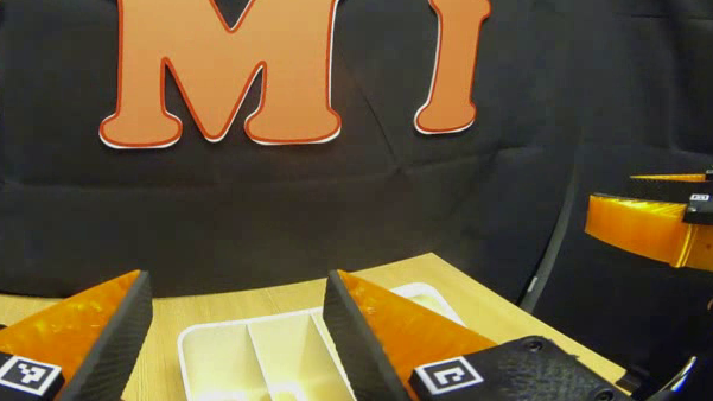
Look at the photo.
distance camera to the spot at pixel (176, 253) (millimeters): 576
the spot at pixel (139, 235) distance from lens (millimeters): 534
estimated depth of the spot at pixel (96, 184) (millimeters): 463
